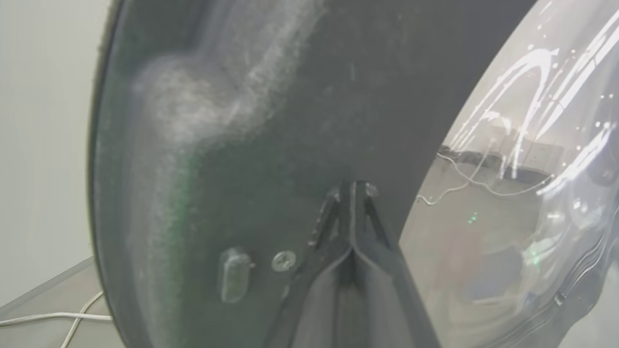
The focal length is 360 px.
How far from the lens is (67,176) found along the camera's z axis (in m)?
0.766

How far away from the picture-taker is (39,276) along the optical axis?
0.796 meters

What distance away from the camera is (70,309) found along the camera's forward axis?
2.515ft

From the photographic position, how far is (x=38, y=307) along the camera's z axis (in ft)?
2.566

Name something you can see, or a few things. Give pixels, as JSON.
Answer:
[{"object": "door", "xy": [283, 61]}]
